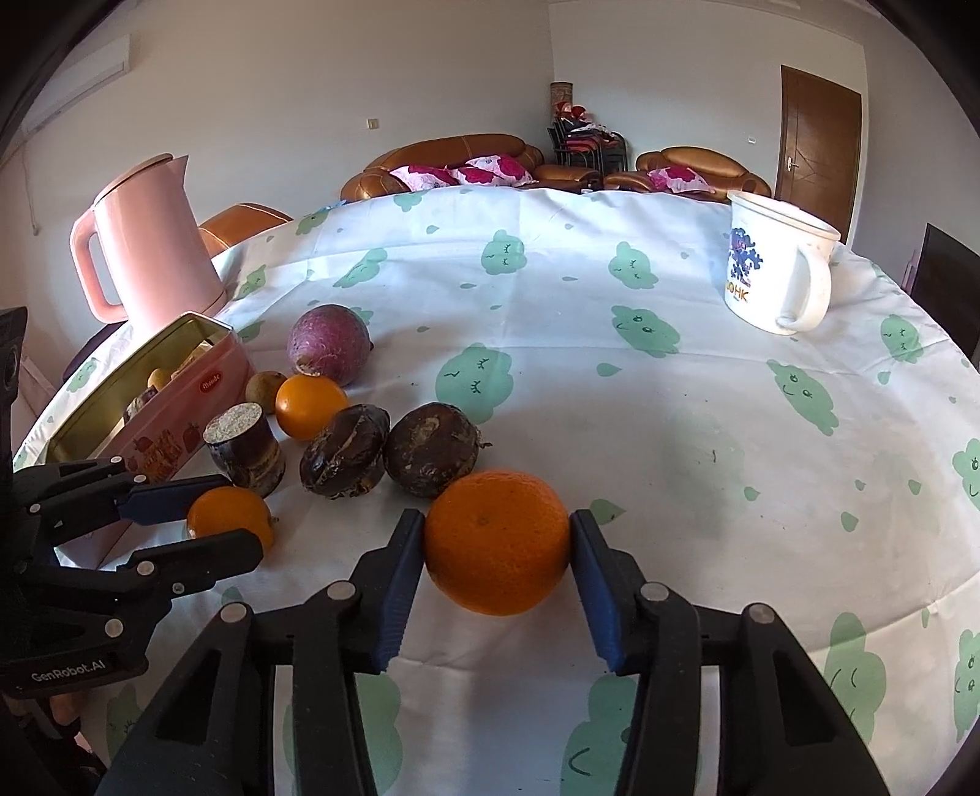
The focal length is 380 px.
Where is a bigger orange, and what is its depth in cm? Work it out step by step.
Position in the image: (498, 526)
Endpoints: (424, 543), (569, 543)
Size in pixels = 569 − 424 = 145 px
Physical size ≈ 4.3 cm
Depth = focal length × physical size / size in pixels = 380 × 4.3 / 145 = 11.3 cm
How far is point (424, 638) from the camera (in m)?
0.111
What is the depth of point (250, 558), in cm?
11.3
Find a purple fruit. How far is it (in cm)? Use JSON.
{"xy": [328, 343], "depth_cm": 18.6}
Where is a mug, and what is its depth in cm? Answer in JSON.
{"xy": [777, 275], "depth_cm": 19.9}
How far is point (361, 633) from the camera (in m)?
0.068
